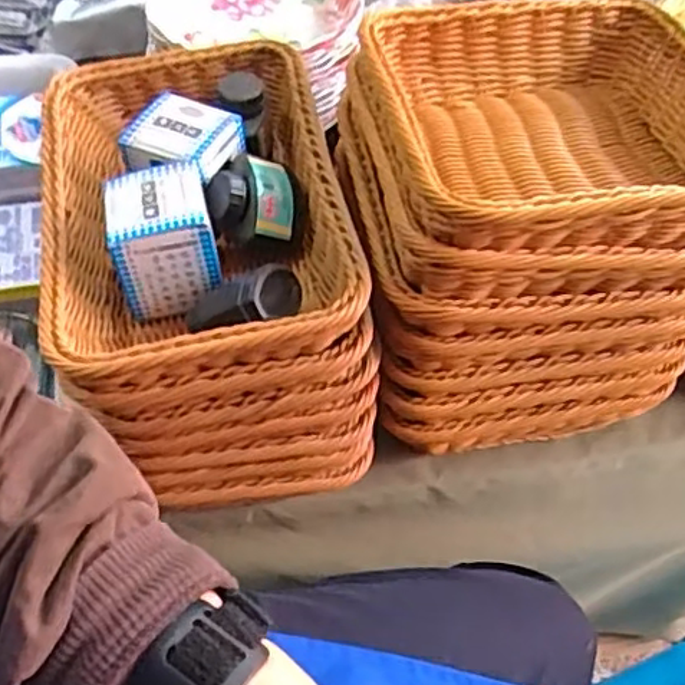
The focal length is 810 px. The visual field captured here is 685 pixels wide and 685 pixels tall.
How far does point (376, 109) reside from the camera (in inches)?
21.24

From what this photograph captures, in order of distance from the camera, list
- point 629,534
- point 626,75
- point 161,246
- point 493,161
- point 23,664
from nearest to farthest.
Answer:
point 23,664, point 161,246, point 493,161, point 626,75, point 629,534

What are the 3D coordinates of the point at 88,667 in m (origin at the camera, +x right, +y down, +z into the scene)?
(-0.085, 0.109, 0.272)

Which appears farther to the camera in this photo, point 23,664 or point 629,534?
point 629,534

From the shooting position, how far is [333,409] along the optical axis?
0.517 m

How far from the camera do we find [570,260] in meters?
0.460

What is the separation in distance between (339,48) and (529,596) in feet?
1.493

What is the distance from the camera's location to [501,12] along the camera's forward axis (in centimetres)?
59.3

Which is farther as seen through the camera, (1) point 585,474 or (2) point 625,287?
(1) point 585,474

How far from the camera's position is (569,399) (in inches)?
23.08

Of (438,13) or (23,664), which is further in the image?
(438,13)

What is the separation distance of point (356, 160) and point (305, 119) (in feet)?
0.143

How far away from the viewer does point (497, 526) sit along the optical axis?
0.670m

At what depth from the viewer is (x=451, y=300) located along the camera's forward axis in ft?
1.552

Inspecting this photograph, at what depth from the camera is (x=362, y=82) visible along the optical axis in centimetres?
55.5

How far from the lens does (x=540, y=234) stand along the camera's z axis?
0.446 m

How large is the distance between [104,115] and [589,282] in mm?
375

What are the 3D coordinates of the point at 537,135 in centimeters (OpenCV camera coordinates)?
(14.0, -14.8, 57.9)

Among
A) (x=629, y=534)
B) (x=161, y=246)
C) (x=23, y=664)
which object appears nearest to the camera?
(x=23, y=664)

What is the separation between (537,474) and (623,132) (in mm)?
272

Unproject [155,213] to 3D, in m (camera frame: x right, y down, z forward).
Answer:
(-0.106, -0.074, 0.474)

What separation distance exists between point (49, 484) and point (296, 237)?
30.3cm

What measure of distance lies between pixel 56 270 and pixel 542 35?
1.269 ft
